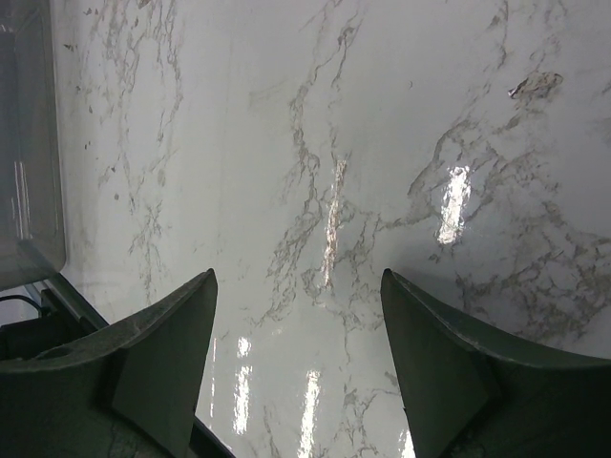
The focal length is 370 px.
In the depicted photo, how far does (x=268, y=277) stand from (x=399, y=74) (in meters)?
0.12

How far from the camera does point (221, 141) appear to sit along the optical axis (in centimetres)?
22.6

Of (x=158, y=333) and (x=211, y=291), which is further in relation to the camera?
(x=211, y=291)

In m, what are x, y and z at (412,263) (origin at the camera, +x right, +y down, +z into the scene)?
(0.043, 0.013, 0.145)

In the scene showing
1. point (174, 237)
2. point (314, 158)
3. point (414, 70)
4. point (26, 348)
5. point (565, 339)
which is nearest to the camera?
point (565, 339)

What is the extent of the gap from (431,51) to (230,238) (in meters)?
0.15

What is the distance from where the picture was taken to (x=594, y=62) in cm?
10.3

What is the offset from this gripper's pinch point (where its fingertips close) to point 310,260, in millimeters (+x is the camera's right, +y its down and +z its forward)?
(5, -6, 34)

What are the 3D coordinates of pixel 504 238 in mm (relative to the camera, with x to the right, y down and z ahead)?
(66, 3, 122)

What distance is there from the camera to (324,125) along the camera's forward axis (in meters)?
0.17

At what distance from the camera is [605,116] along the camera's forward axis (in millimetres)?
102

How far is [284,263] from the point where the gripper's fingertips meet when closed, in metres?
0.05

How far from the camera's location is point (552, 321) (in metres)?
0.11

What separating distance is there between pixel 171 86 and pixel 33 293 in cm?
49.3

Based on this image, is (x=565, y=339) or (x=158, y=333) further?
(x=565, y=339)

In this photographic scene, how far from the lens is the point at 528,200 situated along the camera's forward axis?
116 millimetres

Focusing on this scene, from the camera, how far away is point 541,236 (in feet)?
0.38

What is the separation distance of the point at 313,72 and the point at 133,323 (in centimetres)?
13.3

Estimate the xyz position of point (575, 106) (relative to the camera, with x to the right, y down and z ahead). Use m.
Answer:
(0.078, -0.036, 0.106)

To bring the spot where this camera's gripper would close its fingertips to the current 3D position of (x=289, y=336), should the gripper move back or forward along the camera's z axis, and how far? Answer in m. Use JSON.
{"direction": "forward", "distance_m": 0.049}

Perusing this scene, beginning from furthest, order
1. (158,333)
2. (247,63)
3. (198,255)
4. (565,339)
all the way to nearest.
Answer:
(198,255) > (247,63) > (565,339) > (158,333)

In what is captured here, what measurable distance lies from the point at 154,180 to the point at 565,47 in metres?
0.27

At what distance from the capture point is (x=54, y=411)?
0.05m

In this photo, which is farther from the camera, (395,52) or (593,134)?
(395,52)

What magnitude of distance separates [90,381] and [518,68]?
0.454 ft

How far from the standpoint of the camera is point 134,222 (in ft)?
1.06

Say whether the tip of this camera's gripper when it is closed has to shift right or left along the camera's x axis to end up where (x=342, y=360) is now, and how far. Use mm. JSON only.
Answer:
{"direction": "right", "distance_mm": 20}
